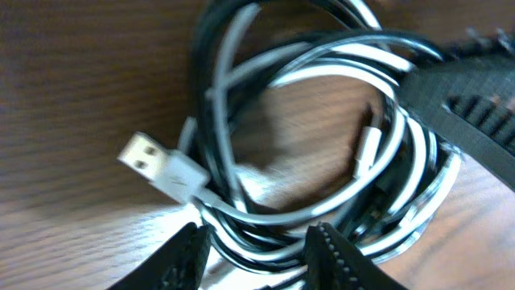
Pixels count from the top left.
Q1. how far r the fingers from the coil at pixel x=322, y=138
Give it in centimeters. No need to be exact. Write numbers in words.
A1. five centimetres

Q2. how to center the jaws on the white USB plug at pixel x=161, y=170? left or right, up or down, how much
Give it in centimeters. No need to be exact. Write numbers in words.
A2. left three centimetres, up three centimetres

